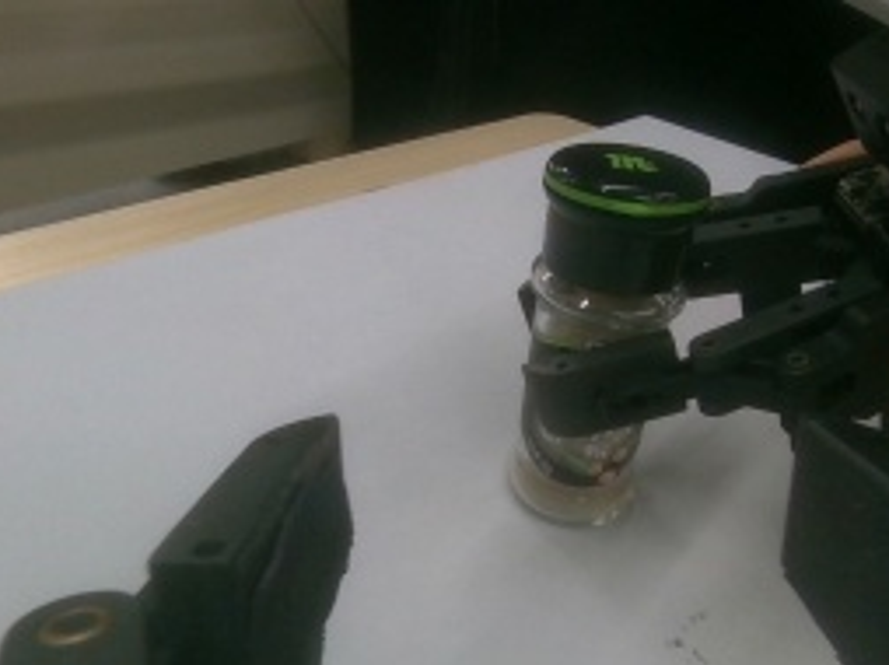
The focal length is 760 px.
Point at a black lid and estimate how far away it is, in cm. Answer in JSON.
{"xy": [631, 194], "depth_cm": 17.9}
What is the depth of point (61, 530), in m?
0.220
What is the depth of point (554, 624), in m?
0.210
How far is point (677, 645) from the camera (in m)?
0.208
